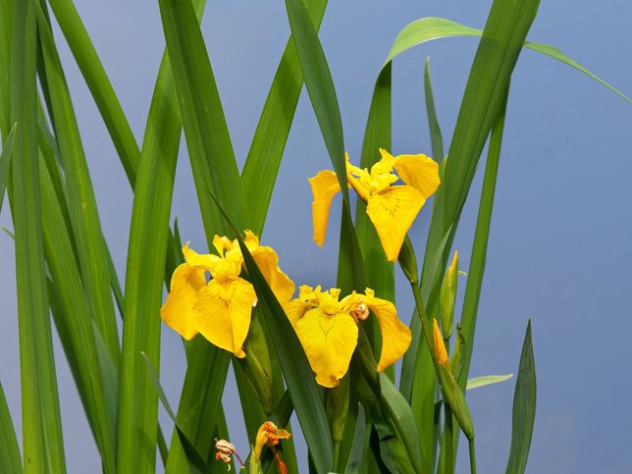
Could you estimate how far the green leaf at pixel (79,193) is from the camera?
A. 81.7 centimeters B. 142.5 centimeters
A. 81.7 centimeters

Could you estimate how far the drooping yellow petal at pixel (225,313) is from the camera?
A. 41.0 centimeters B. 66.2 centimeters
B. 66.2 centimeters

Could you estimate how far pixel (94,74) is from the camera?
A. 176.2 centimeters B. 376.3 centimeters C. 803.9 centimeters D. 82.5 centimeters
D. 82.5 centimeters

Could you estimate how far the unopened bud at pixel (448,295) is from the camera?
A. 68.8 centimeters B. 33.0 centimeters C. 7.6 centimeters D. 15.8 centimeters
A. 68.8 centimeters

Could you estimate how far the yellow petal at pixel (388,329) is from the camera?
A. 67.3 centimeters B. 36.1 centimeters
A. 67.3 centimeters

Could you estimate how far pixel (31,266) is from the camera?
A. 137.7 centimeters B. 269.1 centimeters C. 70.4 centimeters
C. 70.4 centimeters

Say which is nearer to the lens: pixel (280,96) or pixel (248,291).
A. pixel (248,291) B. pixel (280,96)
A. pixel (248,291)

Based on this photo, what's the distance between the drooping yellow petal at pixel (225,313) and the unopened bud at pixel (448,295)?
A. 1.3 centimeters B. 5.7 centimeters C. 12.1 centimeters D. 2.7 centimeters
C. 12.1 centimeters

